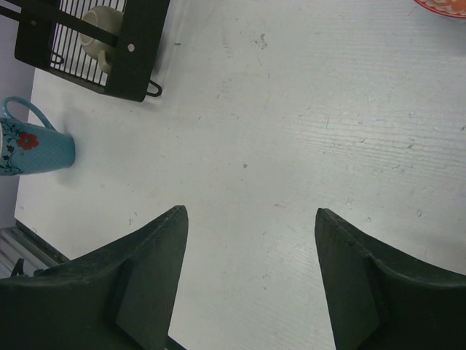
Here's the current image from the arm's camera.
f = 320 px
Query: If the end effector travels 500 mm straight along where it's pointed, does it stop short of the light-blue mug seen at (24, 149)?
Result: Nope
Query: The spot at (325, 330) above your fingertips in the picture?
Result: Nope
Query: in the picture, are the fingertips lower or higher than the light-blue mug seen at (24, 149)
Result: Lower
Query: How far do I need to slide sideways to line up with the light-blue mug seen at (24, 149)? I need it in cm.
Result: Left by 32.2 cm
